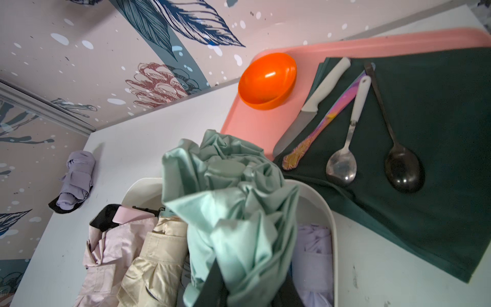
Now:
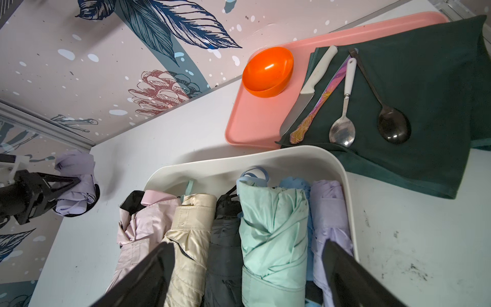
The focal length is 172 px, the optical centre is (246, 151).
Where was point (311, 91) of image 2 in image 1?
[314, 110]
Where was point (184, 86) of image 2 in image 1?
[183, 81]
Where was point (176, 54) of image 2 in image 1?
[174, 48]
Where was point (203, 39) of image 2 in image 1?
[203, 34]
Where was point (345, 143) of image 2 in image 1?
[345, 178]
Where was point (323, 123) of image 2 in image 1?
[323, 149]
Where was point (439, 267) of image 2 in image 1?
out of view
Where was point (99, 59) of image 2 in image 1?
[93, 46]
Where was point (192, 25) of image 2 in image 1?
[190, 18]
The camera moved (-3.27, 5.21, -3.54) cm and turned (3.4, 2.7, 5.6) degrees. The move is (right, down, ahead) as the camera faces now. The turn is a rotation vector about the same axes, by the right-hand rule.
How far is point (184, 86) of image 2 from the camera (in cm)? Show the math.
Same point in image 1: (183, 81)
Lens distortion: small
Without the rotation = (183, 81) rotated by (-3.4, -2.7, -5.6) degrees = (169, 98)
Shift in x = 169 - 184 = -15 px
Pixels from centre = 169 - 246 = -77 px
Depth = (focal length * move right - pixels from centre * move ahead) / shift = (172 * (-3.27) - (-77) * (-3.54)) / (-15) = (-562.44 - 272.58) / (-15) = -835.02 / (-15) = 55.7 cm
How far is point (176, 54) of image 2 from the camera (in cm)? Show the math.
Same point in image 1: (174, 48)
Lens distortion: small, but non-square pixels can throw off triangulation
Depth by eye: about 48.2 cm
